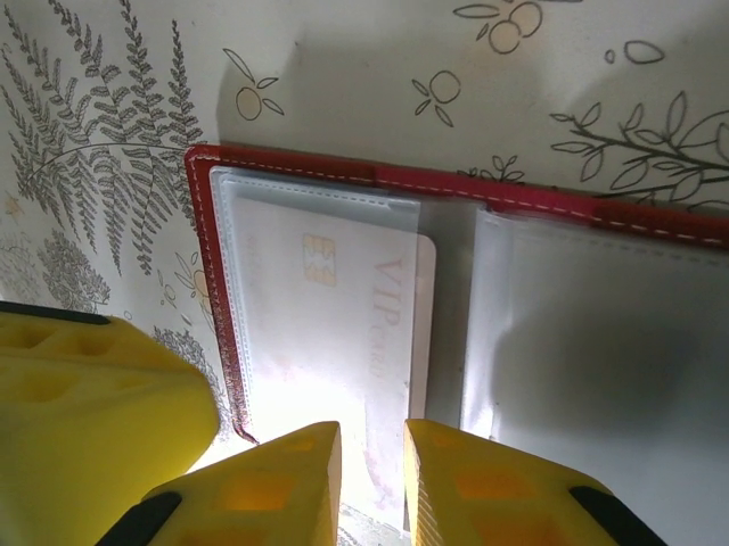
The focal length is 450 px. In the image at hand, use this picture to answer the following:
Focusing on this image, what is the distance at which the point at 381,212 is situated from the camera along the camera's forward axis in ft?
0.282

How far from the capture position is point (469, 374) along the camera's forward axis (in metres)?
0.092

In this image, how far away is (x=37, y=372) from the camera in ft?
0.270

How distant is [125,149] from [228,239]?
0.211ft

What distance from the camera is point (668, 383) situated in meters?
0.072

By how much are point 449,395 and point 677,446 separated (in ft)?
0.135

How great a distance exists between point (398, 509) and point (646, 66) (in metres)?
0.113

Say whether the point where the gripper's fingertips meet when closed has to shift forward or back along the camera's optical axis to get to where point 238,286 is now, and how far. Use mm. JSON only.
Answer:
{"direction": "forward", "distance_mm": 26}

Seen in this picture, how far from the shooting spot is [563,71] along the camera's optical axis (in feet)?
0.226

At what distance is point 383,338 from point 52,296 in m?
0.231

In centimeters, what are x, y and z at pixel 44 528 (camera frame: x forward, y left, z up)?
(7.0, 5.1, -4.1)

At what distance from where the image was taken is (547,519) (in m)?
0.057

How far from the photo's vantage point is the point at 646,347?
0.235 feet

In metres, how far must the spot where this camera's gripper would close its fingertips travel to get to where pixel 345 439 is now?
0.029

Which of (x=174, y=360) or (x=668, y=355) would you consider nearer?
(x=668, y=355)

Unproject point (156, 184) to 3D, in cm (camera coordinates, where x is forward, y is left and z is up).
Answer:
(14.5, 6.9, 2.9)

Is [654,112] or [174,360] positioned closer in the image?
[654,112]

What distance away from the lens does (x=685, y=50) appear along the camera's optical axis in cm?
6.0

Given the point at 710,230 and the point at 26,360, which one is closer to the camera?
the point at 710,230

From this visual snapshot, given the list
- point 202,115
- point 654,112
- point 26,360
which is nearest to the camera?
point 654,112

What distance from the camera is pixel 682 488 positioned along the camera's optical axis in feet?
0.244

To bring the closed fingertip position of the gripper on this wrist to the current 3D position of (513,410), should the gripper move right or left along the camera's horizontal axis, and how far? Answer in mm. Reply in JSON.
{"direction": "right", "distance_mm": 28}

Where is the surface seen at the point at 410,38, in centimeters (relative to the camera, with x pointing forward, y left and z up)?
(8.1, -0.8, 4.3)

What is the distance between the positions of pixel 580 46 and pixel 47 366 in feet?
0.356

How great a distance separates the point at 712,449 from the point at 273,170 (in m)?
0.101

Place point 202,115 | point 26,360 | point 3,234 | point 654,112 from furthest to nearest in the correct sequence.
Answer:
point 3,234 → point 202,115 → point 26,360 → point 654,112

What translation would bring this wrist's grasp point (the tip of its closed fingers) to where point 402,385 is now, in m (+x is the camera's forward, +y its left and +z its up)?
(0.007, -0.007, 0.010)
